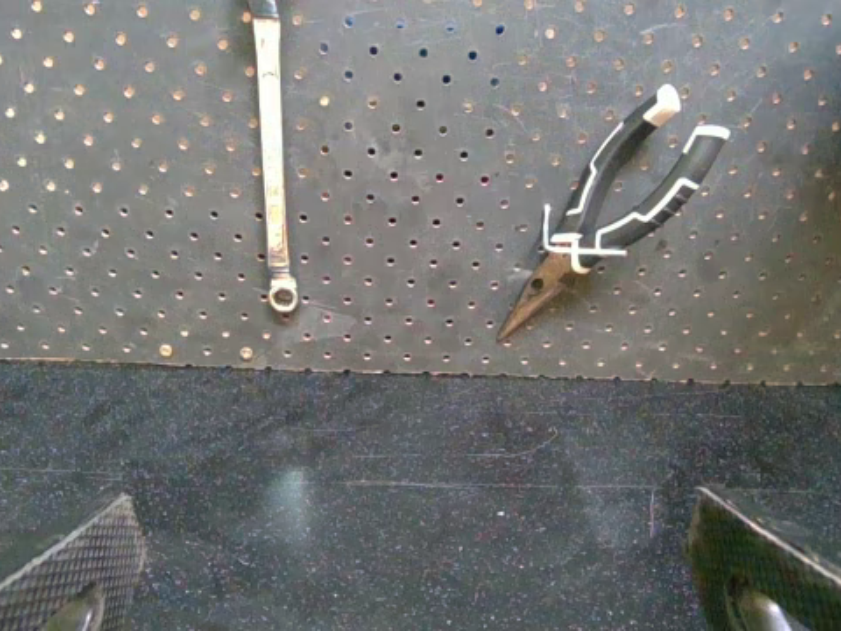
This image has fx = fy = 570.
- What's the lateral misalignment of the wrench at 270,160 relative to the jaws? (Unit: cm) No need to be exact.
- Should be 9 centimeters left.
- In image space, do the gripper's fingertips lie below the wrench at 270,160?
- Yes.
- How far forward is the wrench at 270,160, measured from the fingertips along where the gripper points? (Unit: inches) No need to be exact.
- 10 inches or so.
